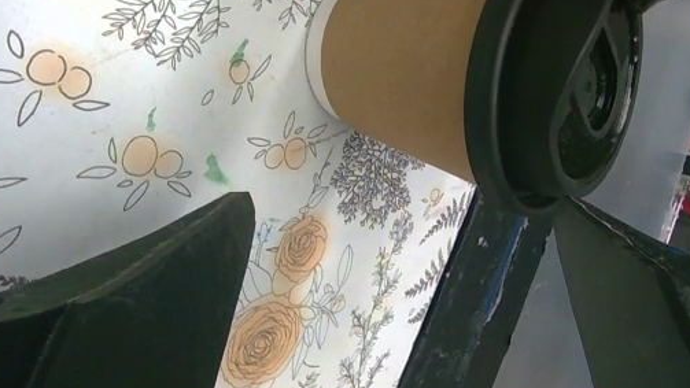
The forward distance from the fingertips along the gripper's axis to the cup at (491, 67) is 2cm.
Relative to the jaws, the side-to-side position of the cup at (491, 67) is 2cm right.
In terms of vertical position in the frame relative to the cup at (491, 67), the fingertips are further down.
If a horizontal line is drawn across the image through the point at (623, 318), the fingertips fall above it.
